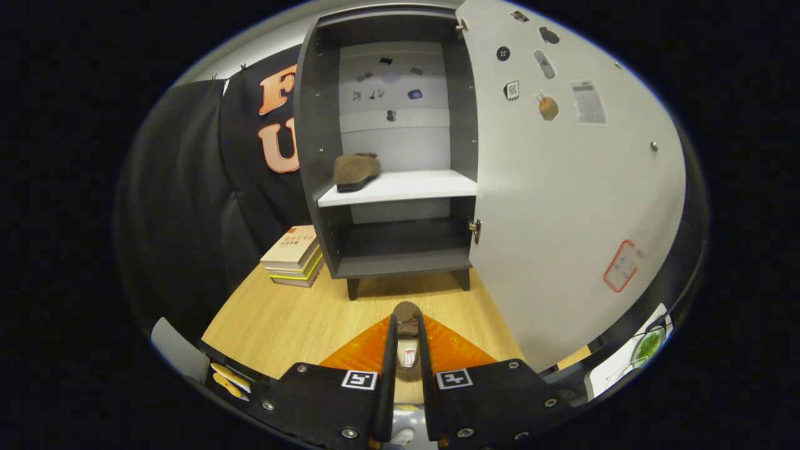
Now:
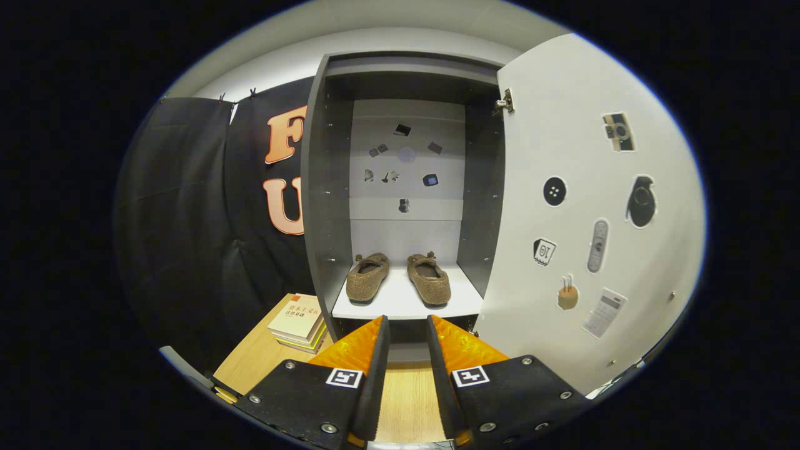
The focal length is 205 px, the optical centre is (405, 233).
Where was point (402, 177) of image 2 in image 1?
[388, 94]
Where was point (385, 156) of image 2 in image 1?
[371, 80]
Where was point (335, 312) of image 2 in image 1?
[322, 203]
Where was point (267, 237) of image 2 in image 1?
[264, 184]
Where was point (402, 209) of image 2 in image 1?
[390, 118]
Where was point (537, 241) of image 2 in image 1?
[505, 87]
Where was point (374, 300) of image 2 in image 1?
[365, 187]
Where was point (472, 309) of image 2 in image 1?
[468, 192]
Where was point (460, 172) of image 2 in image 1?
[443, 87]
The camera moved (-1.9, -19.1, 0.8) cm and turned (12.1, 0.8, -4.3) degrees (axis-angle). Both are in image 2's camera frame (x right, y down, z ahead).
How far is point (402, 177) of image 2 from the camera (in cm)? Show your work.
In image 1: (388, 94)
Lens distortion: too large to triangulate
Depth by eye: about 59.3 cm
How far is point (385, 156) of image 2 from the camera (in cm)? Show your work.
In image 1: (371, 80)
Lens distortion: too large to triangulate
Depth by eye: about 57.4 cm
